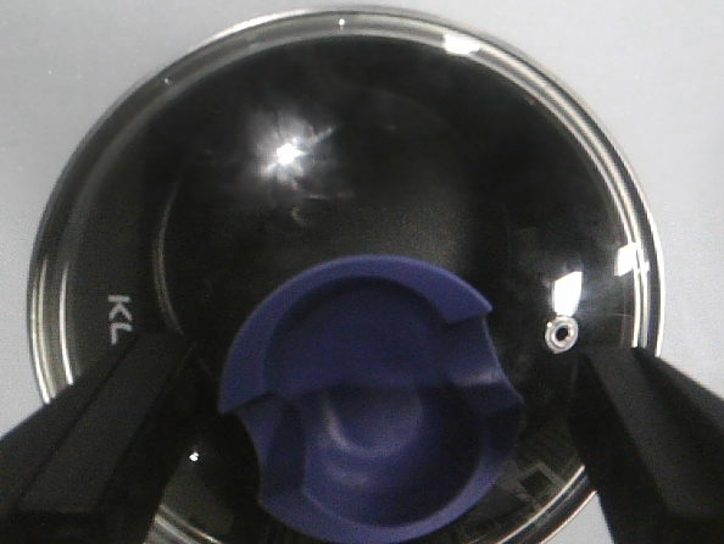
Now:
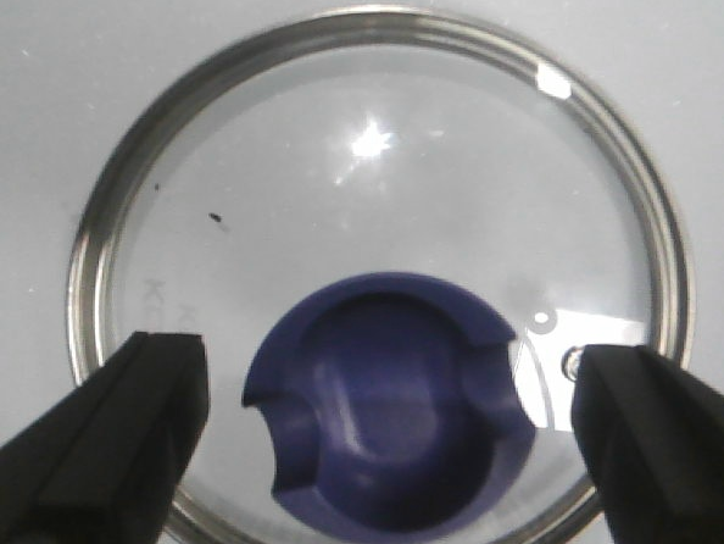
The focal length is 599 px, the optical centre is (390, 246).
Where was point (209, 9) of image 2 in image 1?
out of view
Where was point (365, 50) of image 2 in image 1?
out of view
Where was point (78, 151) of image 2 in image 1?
out of view
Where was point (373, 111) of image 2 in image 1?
out of view
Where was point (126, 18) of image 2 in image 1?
out of view
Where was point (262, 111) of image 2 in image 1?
out of view
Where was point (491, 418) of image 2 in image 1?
moved
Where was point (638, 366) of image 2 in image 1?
on the gripper
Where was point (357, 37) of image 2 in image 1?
out of view
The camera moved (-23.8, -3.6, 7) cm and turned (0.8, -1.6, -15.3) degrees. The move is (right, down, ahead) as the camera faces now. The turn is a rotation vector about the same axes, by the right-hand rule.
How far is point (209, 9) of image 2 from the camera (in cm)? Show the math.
Same point in image 1: out of view, so can't triangulate
Estimated depth: about 15.1 cm
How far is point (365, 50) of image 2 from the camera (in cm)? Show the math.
Same point in image 1: out of view, so can't triangulate
Estimated depth: about 15.4 cm
